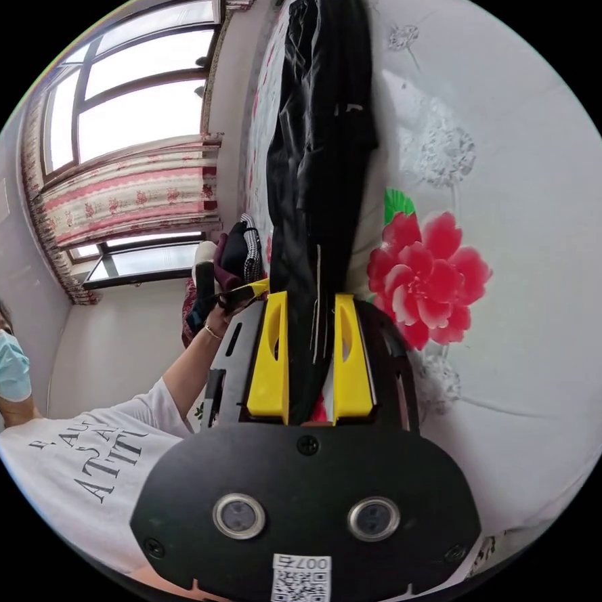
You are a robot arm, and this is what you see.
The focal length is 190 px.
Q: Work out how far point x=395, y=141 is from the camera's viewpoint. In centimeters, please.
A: ~7.8 cm.
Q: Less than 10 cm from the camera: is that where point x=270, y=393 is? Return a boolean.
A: True
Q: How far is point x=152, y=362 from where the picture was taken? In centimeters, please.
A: ~126.5 cm.
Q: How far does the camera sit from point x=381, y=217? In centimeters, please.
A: ~10.3 cm.
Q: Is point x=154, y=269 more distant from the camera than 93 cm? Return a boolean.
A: True
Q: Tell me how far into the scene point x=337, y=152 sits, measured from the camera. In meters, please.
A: ~0.088 m.
